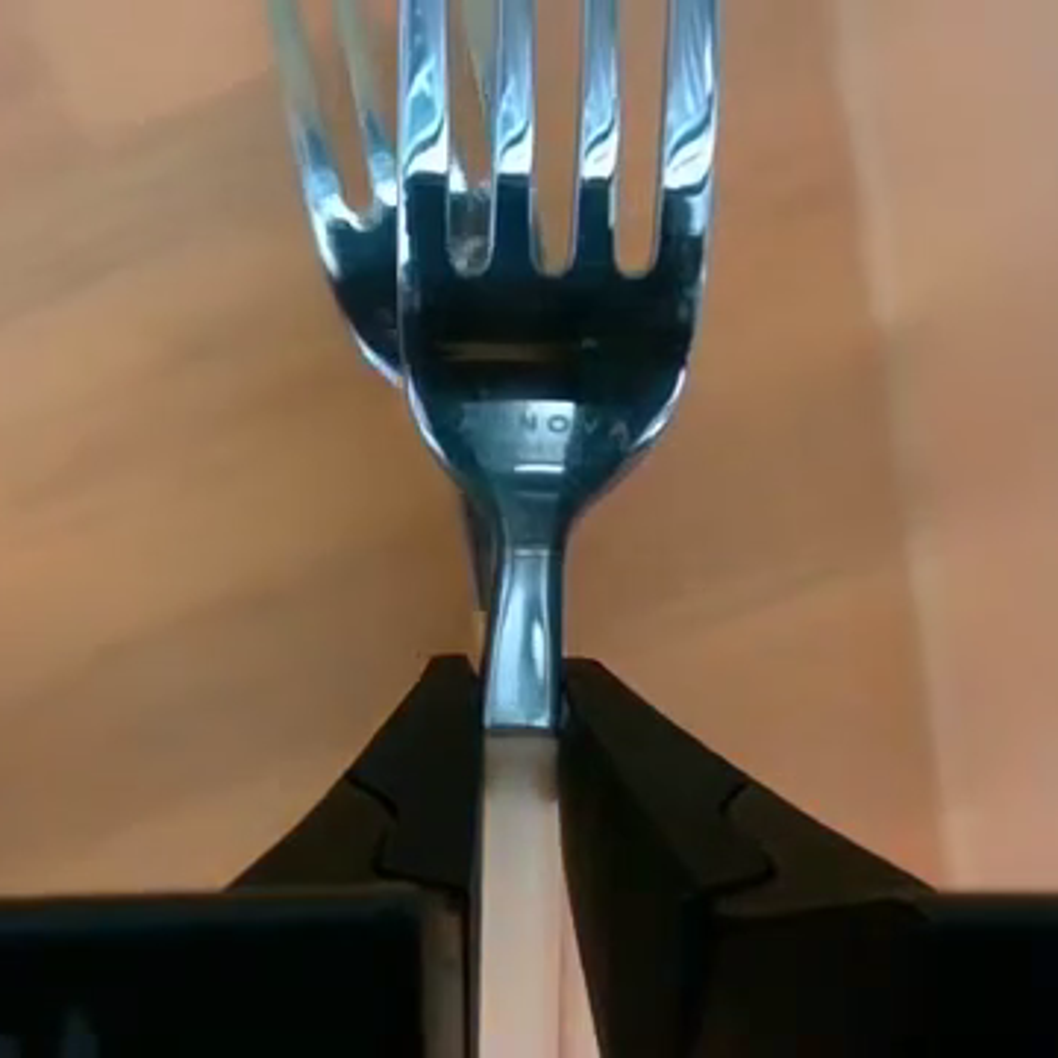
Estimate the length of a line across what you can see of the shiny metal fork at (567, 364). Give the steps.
Actual span ~ 2.9 cm
Edges: (404, 364), (683, 364)
Span in the image = 683 - 404 = 279 px
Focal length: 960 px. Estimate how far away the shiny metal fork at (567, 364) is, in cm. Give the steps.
Depth = focal length * actual span / span in the image = 960 * 2.9 / 279 = 10.0 cm
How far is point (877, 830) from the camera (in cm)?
14.7
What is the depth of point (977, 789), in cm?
14.6
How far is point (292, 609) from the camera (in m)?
0.134
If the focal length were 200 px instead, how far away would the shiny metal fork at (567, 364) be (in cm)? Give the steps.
Depth = focal length * actual span / span in the image = 200 * 2.9 / 279 = 2.1 cm
